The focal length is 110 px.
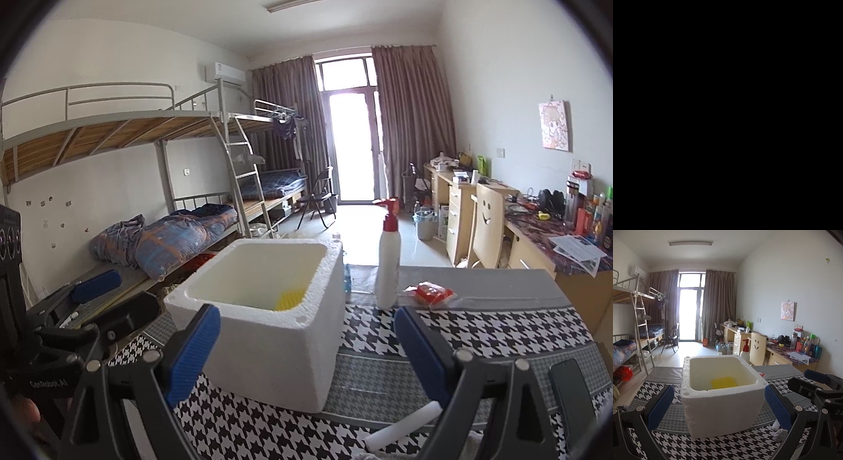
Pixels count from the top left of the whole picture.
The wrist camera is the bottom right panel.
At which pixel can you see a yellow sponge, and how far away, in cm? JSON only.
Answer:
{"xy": [723, 382], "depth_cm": 31.9}

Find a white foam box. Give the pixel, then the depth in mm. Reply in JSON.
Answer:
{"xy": [722, 396], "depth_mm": 163}

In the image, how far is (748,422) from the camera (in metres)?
0.218

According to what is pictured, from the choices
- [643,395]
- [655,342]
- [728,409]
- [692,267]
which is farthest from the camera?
[692,267]

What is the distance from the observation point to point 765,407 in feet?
1.057

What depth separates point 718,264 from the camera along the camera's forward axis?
3197 millimetres

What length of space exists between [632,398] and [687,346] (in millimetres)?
2447

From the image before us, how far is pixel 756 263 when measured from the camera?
216.5 cm

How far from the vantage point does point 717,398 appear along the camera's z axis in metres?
0.161

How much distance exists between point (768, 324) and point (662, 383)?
6.722 feet

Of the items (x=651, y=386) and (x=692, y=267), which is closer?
(x=651, y=386)

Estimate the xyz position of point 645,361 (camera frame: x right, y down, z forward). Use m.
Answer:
(-1.824, 0.339, 1.914)

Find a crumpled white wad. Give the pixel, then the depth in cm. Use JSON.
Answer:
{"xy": [780, 436], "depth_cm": 18.7}

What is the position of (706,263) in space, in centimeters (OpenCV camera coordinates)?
(-69.9, -297.7, 308.4)

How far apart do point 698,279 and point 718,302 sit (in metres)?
1.165

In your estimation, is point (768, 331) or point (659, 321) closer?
point (768, 331)

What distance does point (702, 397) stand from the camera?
0.498 feet

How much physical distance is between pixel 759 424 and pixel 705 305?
12.253 feet

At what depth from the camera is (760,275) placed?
212.4 centimetres

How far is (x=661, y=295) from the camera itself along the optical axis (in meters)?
2.521
